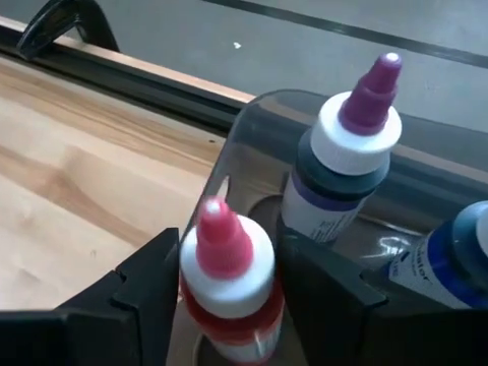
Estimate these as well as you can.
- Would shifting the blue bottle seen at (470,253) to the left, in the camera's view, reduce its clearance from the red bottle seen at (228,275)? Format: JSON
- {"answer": "yes"}
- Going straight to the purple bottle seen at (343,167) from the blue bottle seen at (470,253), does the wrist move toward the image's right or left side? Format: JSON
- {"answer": "left"}
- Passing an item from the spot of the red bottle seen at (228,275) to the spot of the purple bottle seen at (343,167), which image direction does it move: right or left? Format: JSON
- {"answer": "right"}
